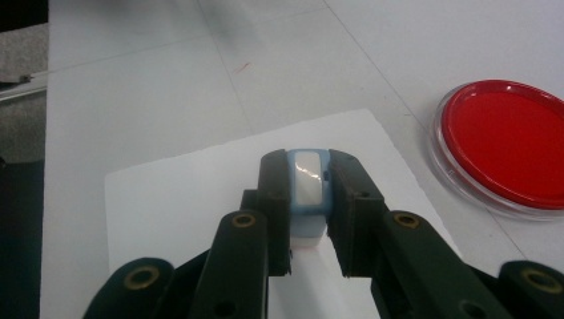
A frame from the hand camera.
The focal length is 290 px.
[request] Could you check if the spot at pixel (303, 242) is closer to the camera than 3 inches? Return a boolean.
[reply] false
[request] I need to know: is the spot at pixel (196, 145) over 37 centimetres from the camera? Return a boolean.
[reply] false
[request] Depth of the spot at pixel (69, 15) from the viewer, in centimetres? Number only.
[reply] 21.1
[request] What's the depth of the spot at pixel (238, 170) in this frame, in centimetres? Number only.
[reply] 14.9
